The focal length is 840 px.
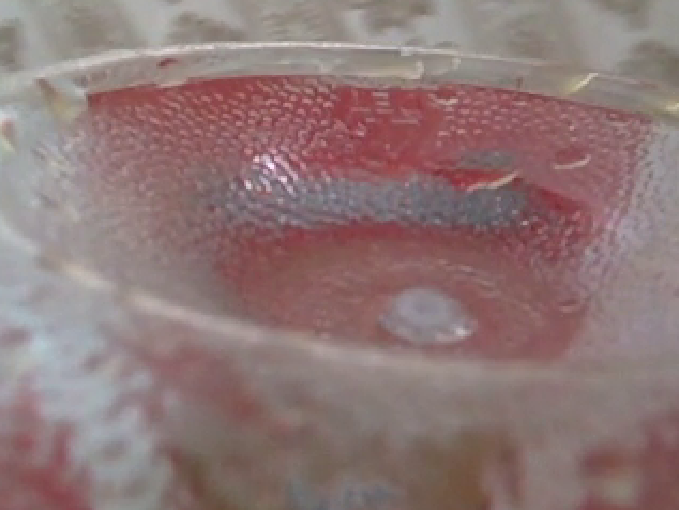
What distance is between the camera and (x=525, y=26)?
21.68 inches

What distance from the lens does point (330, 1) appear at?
565 mm

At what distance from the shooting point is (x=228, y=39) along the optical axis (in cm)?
59.2

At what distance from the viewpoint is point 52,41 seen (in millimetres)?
617
